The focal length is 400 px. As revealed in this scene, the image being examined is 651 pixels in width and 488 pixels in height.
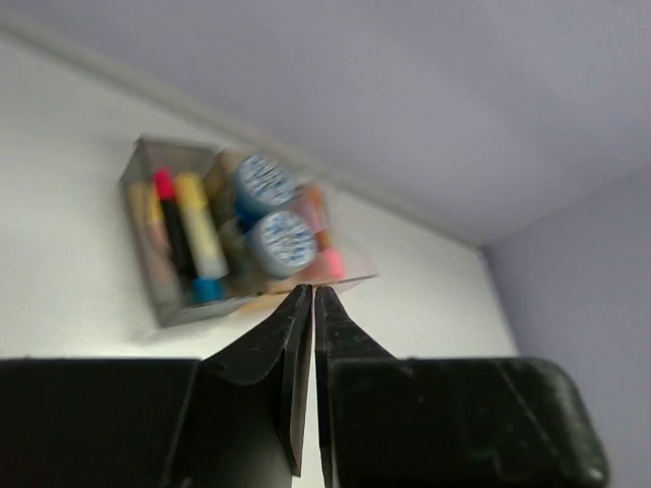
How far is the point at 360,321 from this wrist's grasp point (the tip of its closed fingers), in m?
0.356

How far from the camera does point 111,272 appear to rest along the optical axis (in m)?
0.325

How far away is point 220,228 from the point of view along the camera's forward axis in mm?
398

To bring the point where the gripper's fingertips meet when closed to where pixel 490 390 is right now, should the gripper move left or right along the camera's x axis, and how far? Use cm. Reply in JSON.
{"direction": "right", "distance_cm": 1.9}

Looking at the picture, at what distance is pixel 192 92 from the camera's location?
0.496 metres

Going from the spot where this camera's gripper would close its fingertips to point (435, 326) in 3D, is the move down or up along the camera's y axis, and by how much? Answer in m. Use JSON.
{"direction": "down", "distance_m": 0.099}

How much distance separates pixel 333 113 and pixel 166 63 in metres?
0.219

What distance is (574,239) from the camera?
2.590 feet

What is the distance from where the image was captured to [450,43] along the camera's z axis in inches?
18.77

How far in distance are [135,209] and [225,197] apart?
83 millimetres

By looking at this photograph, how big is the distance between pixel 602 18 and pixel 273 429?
1.981ft

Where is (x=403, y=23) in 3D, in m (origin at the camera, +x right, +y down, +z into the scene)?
(0.086, -0.258, 0.451)

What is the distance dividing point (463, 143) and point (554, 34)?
0.189 m

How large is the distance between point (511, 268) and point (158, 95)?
0.766m

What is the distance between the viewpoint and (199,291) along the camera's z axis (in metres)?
0.349

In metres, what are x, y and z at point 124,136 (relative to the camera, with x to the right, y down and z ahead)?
(-0.203, -0.113, 0.394)

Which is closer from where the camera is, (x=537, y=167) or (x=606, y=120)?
(x=606, y=120)

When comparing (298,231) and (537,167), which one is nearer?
(298,231)

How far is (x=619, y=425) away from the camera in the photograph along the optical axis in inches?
26.05

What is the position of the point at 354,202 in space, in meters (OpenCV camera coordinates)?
(0.040, -0.072, 0.609)

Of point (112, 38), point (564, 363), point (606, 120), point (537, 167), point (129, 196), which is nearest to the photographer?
point (129, 196)

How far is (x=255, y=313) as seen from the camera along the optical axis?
15.73 inches

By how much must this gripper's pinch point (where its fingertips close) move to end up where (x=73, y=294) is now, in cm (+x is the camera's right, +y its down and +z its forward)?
(-18.8, 1.8, 15.0)

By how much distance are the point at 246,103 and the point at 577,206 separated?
680mm

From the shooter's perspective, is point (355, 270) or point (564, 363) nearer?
point (355, 270)

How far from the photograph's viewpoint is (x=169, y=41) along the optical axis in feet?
1.459

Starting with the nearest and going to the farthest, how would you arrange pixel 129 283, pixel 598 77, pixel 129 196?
pixel 129 283, pixel 129 196, pixel 598 77
